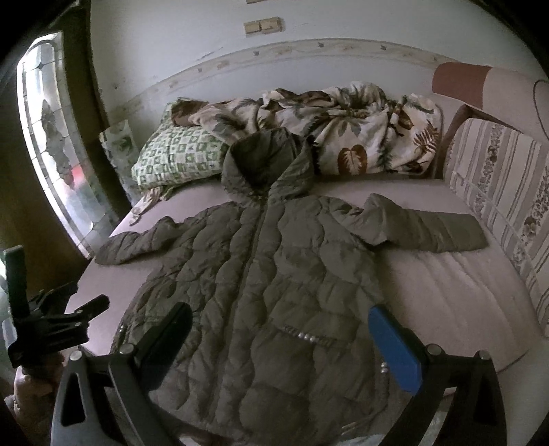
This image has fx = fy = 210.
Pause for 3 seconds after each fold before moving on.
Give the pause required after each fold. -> 3 seconds
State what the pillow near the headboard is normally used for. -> Resting the head on
Work out how far the blanket at 350,127 is from the jacket at 260,291. Round it. Tell me briefly. -> Approximately 25 inches.
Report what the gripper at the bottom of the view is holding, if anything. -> The gripper appears to be holding nothing.
The jacket at 260,291 or the blanket at 350,127: which one is nearer the camera? Tell me briefly. -> The jacket is in front.
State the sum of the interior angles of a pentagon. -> 540 degrees
The spot at 412,184 or the bed at 446,295, farther from camera? Tell me briefly. -> That would be the spot at 412,184.
Not the pixel distance, the real one: how far is the bed at 446,295 from the spot at 430,142? Round it. Tell me briefly. -> 23 inches or so.
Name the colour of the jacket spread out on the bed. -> The jacket is a dark olive grey.
